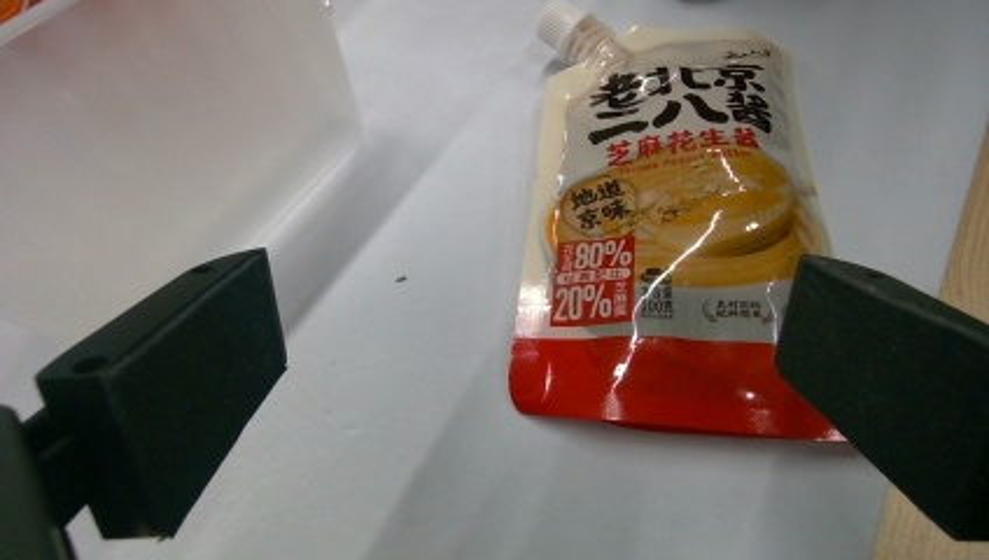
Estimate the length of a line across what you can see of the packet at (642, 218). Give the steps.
Actual size ≈ 8.6 cm
Opposite edges: (533, 209), (823, 235)
Size in the image = √((823 − 533)² + (235 − 209)²) = 291 px
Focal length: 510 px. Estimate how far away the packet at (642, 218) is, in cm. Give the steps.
Distance from the camera = focal length × actual size ÷ size in the image = 510 × 8.6 ÷ 291 = 15.1 cm
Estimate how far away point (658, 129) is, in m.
0.165
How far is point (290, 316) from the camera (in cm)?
16.8
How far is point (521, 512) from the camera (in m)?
0.125
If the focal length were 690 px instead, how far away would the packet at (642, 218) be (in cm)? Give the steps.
Distance from the camera = focal length × actual size ÷ size in the image = 690 × 8.6 ÷ 291 = 20.4 cm
